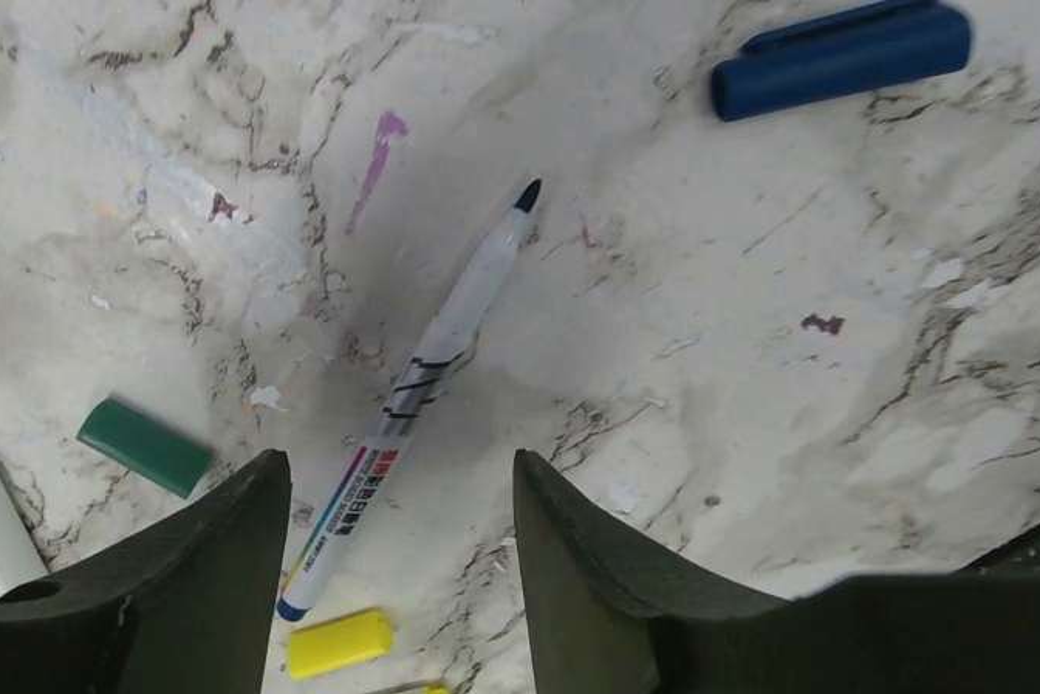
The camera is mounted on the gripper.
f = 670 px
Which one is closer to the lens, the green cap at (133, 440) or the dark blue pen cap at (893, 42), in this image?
dark blue pen cap
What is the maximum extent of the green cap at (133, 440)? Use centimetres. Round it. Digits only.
3
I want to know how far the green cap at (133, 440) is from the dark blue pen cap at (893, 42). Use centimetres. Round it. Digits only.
18
